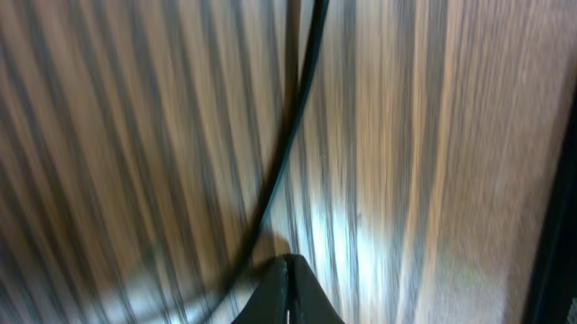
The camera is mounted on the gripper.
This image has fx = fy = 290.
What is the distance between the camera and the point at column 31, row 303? Somewhere near 68 millimeters.
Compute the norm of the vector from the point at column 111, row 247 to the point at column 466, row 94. Around 124 millimeters.
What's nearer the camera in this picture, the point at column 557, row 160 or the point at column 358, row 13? Going with the point at column 358, row 13.
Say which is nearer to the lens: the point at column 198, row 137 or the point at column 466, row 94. The point at column 198, row 137, I think.
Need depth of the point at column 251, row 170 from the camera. It's about 81 millimeters away.
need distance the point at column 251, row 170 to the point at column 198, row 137 Straight line: 17 millimeters.
